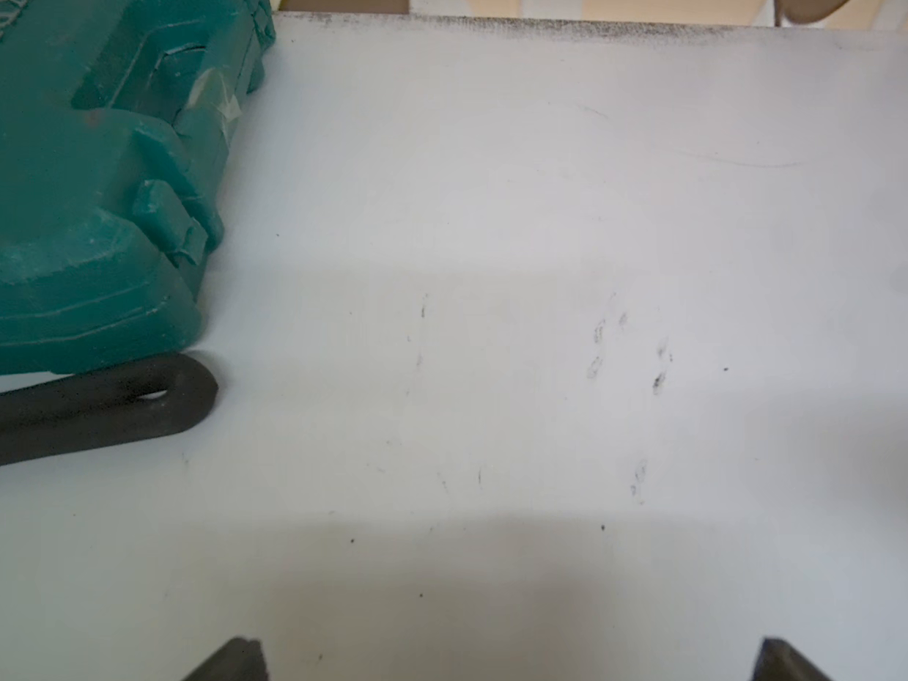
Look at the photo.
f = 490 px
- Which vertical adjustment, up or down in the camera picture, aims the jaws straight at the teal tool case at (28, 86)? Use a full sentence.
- To point right at the teal tool case, the image-frame shift for the gripper is up.
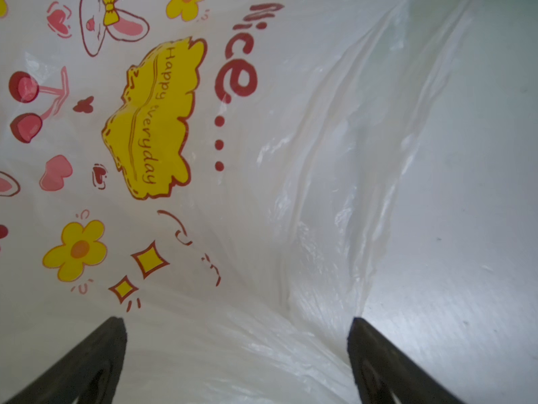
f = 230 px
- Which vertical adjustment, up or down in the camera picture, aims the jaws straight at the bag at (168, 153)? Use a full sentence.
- To point right at the bag, the image-frame shift for the gripper is up.
